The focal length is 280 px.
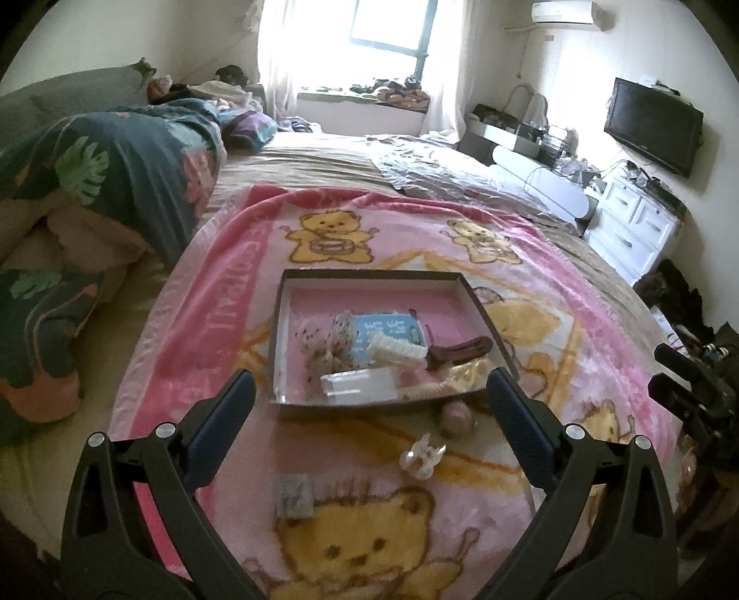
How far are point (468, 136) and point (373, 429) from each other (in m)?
2.96

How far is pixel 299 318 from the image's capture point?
1.313 ft

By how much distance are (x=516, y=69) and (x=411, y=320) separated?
3.31 m

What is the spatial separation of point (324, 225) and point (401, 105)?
2533mm

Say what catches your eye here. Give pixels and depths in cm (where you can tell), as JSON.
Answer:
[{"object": "floral quilt", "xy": [106, 176]}, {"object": "pink floor", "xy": [295, 323]}, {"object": "brown hair clip", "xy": [457, 351], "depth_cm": 37.7}, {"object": "white comb clip", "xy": [397, 351], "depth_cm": 33.3}, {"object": "pink teddy-bear blanket", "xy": [194, 360], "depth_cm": 31.7}, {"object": "grey sheet", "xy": [443, 171], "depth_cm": 114.4}]

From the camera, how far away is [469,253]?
24.50 inches

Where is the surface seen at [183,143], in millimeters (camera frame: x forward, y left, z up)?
(386, 341, 276)

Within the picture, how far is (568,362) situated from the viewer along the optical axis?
1.311 ft

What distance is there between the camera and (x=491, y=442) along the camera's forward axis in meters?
0.28

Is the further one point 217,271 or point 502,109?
point 502,109

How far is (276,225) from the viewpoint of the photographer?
590mm

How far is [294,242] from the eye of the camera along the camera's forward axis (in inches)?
21.58

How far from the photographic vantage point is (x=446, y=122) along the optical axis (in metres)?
2.41

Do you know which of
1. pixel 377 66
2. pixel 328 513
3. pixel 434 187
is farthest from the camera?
pixel 377 66

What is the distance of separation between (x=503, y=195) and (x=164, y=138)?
3.628ft

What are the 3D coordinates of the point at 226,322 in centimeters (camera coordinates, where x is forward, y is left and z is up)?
(37.4, 20.7, -4.1)

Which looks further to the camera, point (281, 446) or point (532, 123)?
point (532, 123)

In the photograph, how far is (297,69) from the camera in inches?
79.35
